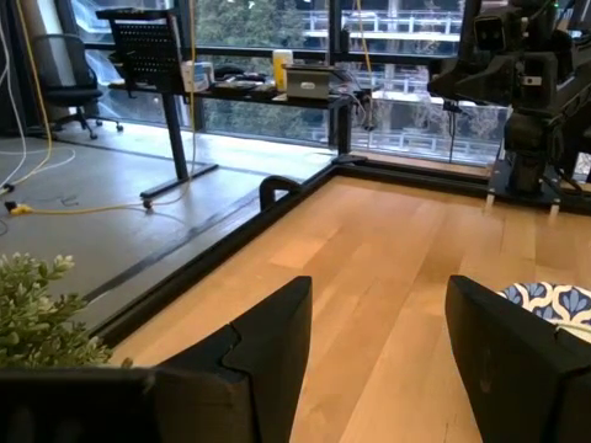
TCP approach distance the green plant at (12, 327) (centimetres) ... 6
Wrist image vertical direction from the gripper's centerline for the green plant at (12, 327) ... down
L/R of the green plant at (12, 327) w.r.t. gripper ... left
